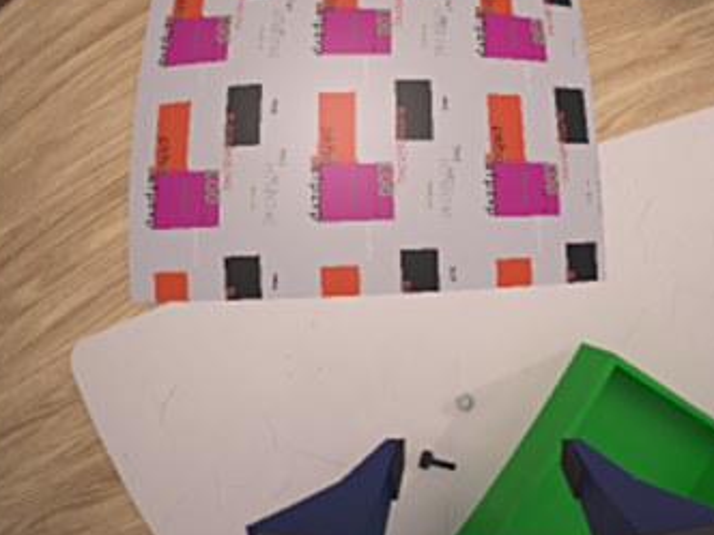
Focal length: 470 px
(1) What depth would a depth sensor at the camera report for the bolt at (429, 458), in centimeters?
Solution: 25.9 cm.
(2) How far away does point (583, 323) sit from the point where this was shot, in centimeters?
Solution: 26.8 cm.
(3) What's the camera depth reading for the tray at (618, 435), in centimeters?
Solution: 26.6 cm.
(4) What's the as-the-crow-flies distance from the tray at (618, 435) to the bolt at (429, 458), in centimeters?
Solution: 13.1 cm.
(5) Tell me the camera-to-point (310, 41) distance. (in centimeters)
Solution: 26.8 cm.
